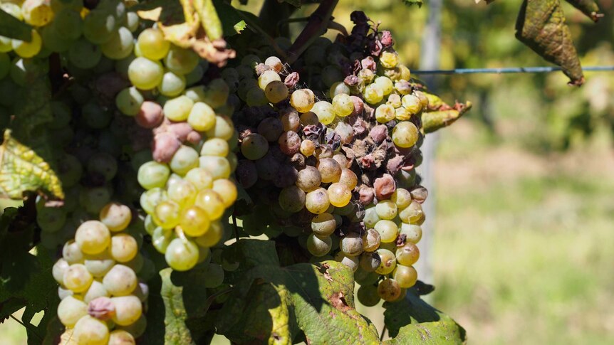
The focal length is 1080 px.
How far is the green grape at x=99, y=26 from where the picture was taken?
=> It's 413 mm away.
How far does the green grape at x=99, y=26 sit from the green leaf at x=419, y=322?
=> About 242 mm, straight-line.
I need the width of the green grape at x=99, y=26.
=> That'd be about 13 mm.
